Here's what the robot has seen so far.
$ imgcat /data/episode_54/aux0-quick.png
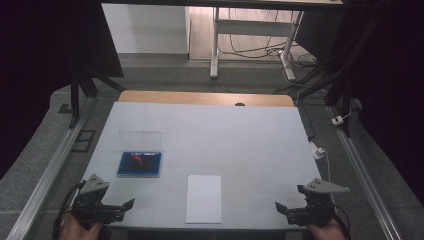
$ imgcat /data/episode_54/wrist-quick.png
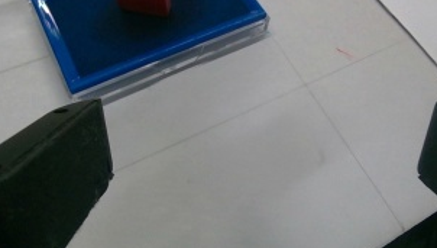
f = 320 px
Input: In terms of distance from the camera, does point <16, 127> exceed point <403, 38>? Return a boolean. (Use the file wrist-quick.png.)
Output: False
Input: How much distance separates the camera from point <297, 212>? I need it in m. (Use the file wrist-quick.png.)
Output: 0.172m
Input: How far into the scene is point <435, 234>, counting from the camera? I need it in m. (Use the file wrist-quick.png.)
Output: 0.170m
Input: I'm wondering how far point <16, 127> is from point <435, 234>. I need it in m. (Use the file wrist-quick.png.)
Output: 0.253m
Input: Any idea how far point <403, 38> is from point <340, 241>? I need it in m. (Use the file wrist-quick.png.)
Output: 0.159m
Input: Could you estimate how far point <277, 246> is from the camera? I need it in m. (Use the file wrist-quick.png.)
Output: 0.164m
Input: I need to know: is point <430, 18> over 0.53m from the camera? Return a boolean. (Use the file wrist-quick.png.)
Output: False
